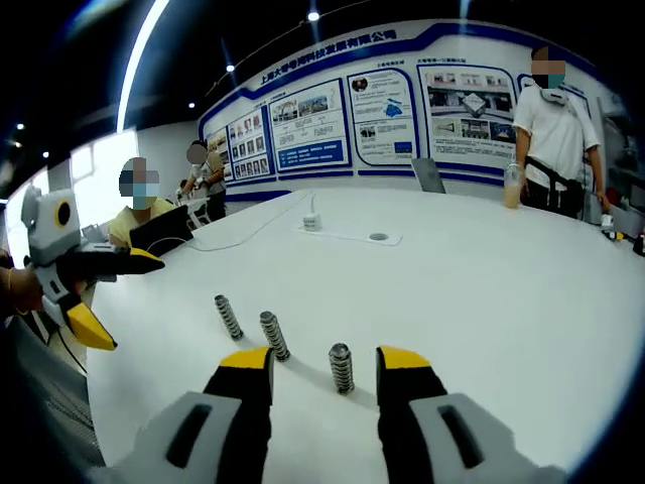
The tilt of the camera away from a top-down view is 68 deg.
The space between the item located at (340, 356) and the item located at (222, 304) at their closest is 13 cm.
